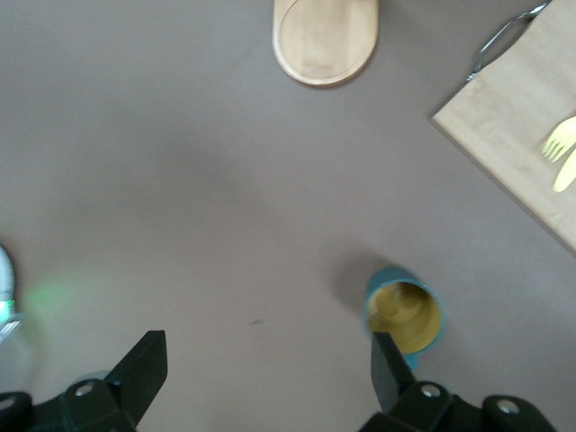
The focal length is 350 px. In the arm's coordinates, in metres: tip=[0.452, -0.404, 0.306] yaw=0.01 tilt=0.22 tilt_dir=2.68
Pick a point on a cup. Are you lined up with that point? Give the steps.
Cup: at (405, 310)
Going straight down, the gripper lands at: (328, 267)
Offset right in the picture: about 0.098 m
Offset up in the picture: about -0.055 m
Picture right, in the arm's axes = (cos(yaw), sin(yaw)) = (cos(0.01), sin(0.01)) = (1.000, 0.010)
Picture up, in the arm's axes = (-sin(yaw), cos(yaw)) = (-0.010, 1.000)
Move = offset right * picture right + offset up * picture up = 0.098 * (1.000, 0.010) + (-0.055) * (-0.010, 1.000) = (0.099, -0.054) m
Goal = tip + move = (0.452, -0.404) + (0.099, -0.054) = (0.551, -0.458) m
Distance to move = sqrt(0.099^2 + (-0.054)^2) = 0.113 m
Lined up (within 0.02 m)? 0.113 >= 0.02, so no
